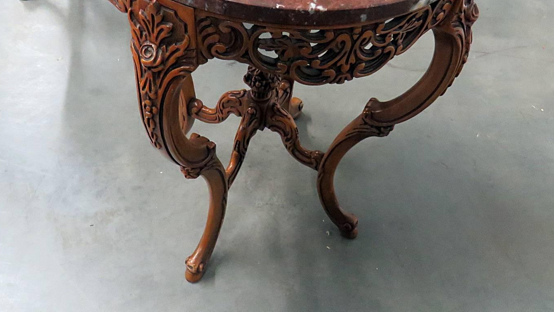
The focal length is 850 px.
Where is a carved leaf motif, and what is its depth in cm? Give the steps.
Position in the image: (156, 60)
Endpoints: (154, 0), (156, 146)
Size in the image = √((156 - 154)² + (146 - 0)²) = 146 px
Actual size ≈ 22.4 cm
Depth = focal length · actual size / size in the image = 850 · 22.4 / 146 = 130.4 cm
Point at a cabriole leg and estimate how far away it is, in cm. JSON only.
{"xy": [171, 104], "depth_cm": 138.0}
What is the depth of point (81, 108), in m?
2.068
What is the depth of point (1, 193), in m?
1.858
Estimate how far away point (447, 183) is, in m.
1.976
